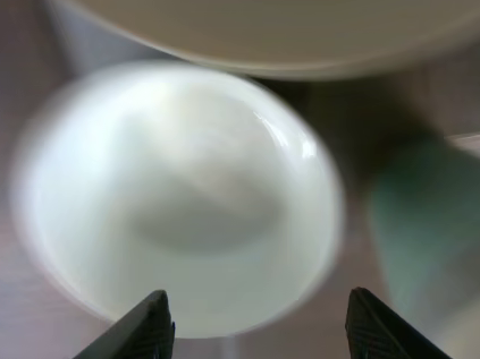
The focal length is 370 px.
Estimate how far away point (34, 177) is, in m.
0.195
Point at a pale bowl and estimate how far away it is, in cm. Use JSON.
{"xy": [178, 195], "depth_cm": 20.4}
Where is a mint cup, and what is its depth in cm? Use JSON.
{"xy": [466, 246], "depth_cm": 10.4}
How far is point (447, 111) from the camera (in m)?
0.186
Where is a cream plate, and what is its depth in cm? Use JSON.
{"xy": [296, 14], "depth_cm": 16.3}
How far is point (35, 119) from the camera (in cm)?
18.2
